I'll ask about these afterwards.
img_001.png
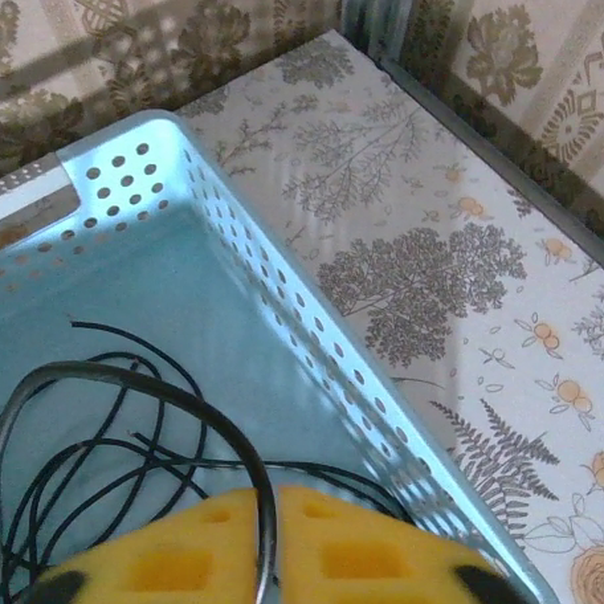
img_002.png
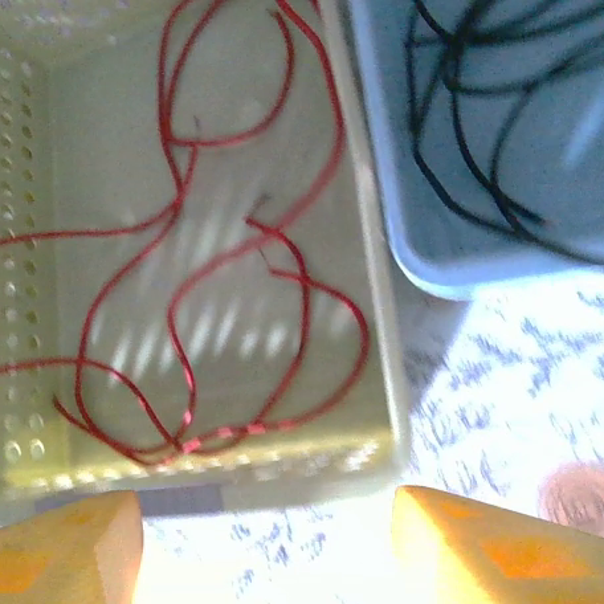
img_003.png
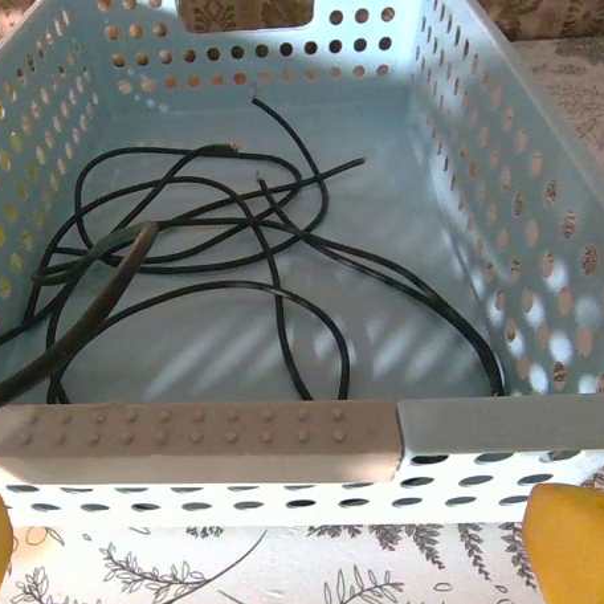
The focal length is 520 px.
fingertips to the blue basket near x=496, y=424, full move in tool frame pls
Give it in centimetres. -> Right 4.0 cm / up 1.7 cm / forward 0.4 cm.
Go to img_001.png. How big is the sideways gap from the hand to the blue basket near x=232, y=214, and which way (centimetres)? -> Left 1.4 cm.
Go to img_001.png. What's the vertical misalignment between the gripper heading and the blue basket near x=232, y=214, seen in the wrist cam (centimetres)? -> Up 0.9 cm.
